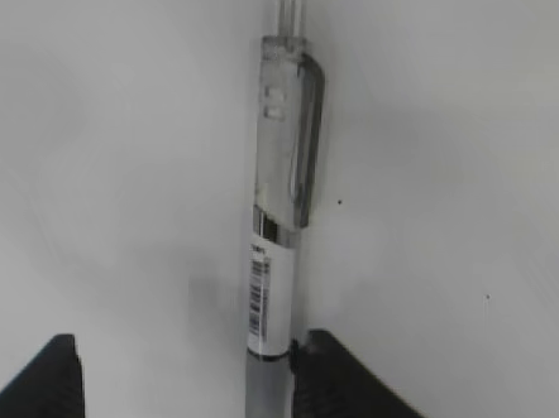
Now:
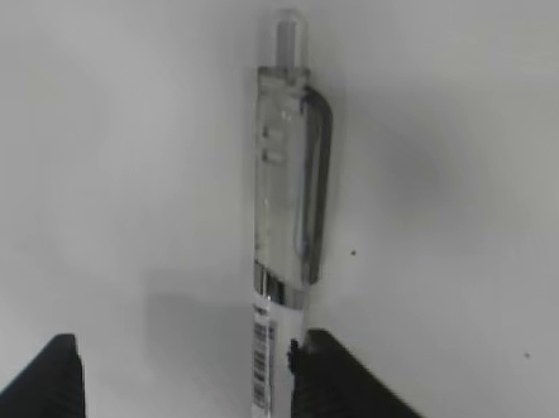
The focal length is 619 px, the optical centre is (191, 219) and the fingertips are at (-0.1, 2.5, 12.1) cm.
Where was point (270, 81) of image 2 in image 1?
[271, 48]
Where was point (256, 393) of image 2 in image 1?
[251, 323]
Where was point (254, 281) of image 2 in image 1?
[253, 223]
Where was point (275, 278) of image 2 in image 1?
[271, 220]
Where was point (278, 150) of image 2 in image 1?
[278, 108]
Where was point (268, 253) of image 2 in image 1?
[266, 198]
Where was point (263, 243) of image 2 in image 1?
[262, 188]
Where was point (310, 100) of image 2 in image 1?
[306, 65]
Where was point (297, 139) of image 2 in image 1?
[294, 98]
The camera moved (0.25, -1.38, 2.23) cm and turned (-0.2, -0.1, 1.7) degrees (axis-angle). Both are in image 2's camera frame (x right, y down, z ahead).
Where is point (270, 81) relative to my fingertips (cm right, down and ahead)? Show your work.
Same point in image 1: (271, 48)
Lens distortion: small
With the camera's turn undone = (271, 48) rotated by (0.2, 0.1, -1.7) degrees = (267, 43)
Disparity in y = 43 − 81 = -38 px
Pixels from centre = 43 − 219 = -176 px
Depth = (focal length × move down − pixels from centre × move ahead) ÷ disparity = (619 × (-1.38) − (-176) × 2.23) ÷ (-38) = (-854.22 − (-392.48)) ÷ (-38) = -461.74 ÷ (-38) = 12.2 cm
Right of the camera = (x − centre x) × depth ÷ focal length = (270 − 191) × 12.2 ÷ 619 = 1.6 cm
Down from the camera = (y − centre y) × depth ÷ focal length = (81 − 219) × 12.2 ÷ 619 = -2.7 cm
From the fingertips = (right, down, depth) − fingertips = (1.6, -2.7, 12.2) − (-0.1, 2.5, 12.1) = (1.7, -5.2, 0.1) cm
Would the fingertips close on that exact spot? no
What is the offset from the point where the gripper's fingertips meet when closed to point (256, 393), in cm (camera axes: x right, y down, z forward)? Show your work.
Same point in image 1: (251, 323)
Lens distortion: small
With the camera's turn undone = (251, 323) rotated by (0.2, 0.1, -1.7) degrees = (255, 319)
Disparity in y = 319 − 393 = -74 px
Pixels from centre = 319 − 219 = 100 px
Depth = (focal length × move down − pixels from centre × move ahead) ÷ disparity = (619 × (-1.38) − 100 × 2.23) ÷ (-74) = (-854.22 − 223) ÷ (-74) = -1077.22 ÷ (-74) = 14.6 cm
Right of the camera = (x − centre x) × depth ÷ focal length = (256 − 191) × 14.6 ÷ 619 = 1.5 cm
Down from the camera = (y − centre y) × depth ÷ focal length = (393 − 219) × 14.6 ÷ 619 = 4.1 cm
From the fingertips = (right, down, depth) − fingertips = (1.5, 4.1, 14.6) − (-0.1, 2.5, 12.1) = (1.6, 1.6, 2.5) cm
Would the fingertips close on that exact spot? no
